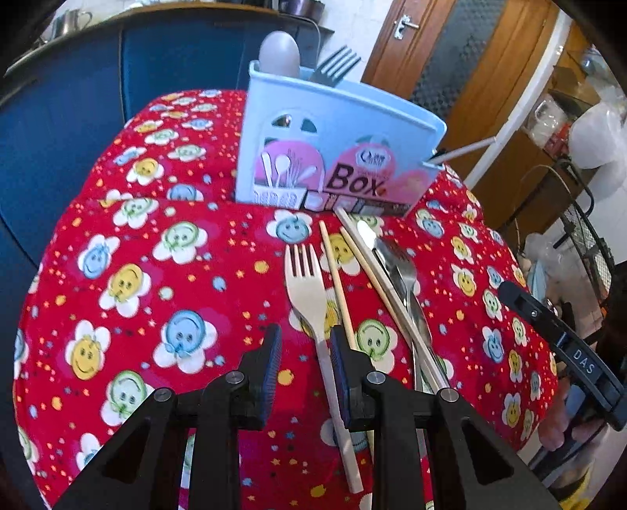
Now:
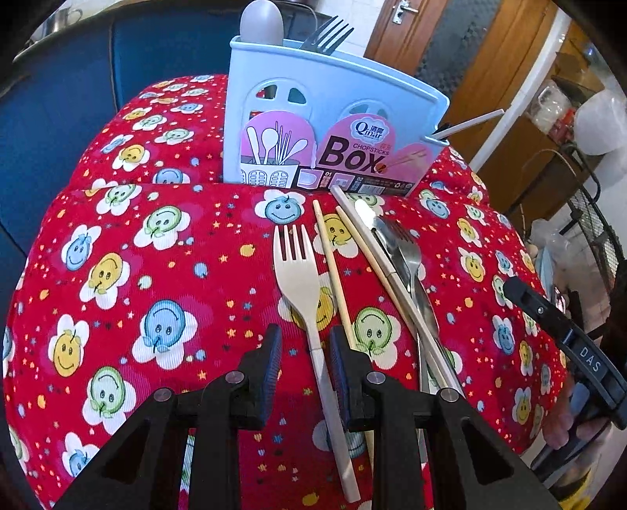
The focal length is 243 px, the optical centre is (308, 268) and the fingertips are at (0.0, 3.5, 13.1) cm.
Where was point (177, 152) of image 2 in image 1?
[190, 168]
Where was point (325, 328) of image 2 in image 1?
[330, 336]
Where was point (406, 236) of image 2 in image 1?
[403, 255]
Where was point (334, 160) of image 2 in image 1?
[339, 185]
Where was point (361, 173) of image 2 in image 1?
[364, 196]
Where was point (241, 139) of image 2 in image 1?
[255, 164]
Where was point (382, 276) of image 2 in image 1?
[381, 291]
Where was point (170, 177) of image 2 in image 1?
[184, 194]
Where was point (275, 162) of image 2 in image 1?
[286, 185]
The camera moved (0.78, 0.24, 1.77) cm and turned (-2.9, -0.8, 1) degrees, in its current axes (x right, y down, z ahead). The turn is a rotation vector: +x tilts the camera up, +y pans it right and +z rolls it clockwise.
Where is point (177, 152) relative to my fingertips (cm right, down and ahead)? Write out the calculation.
In image 1: (190, 168)
Lens distortion: too large to triangulate
Depth ≈ 18.9 cm
Right of the camera ≈ -12.6 cm
Down from the camera ≈ -11.2 cm
From the fingertips = (right, down, depth) - fingertips = (-12.6, -11.2, 18.9) - (0.0, 3.5, 13.1) = (-12.6, -14.7, 5.8) cm
Is that point where the fingertips would close? no
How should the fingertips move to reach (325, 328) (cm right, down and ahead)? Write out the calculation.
In image 1: (330, 336)
Lens distortion: small
Without the rotation = (330, 336) rotated by (2.9, 0.8, -1) degrees = (334, 323)
Disparity in x = 334 - 325 = 9 px, too small to triangulate
Depth ≈ 13.3 cm
Right of the camera = (x - centre x) · depth / focal length = (325 - 308) · 13.3 / 243 = 0.9 cm
Down from the camera = (y - centre y) · depth / focal length = (328 - 268) · 13.3 / 243 = 3.3 cm
From the fingertips = (right, down, depth) - fingertips = (0.9, 3.3, 13.3) - (0.0, 3.5, 13.1) = (0.9, -0.2, 0.2) cm
Is that point where the fingertips would close? yes
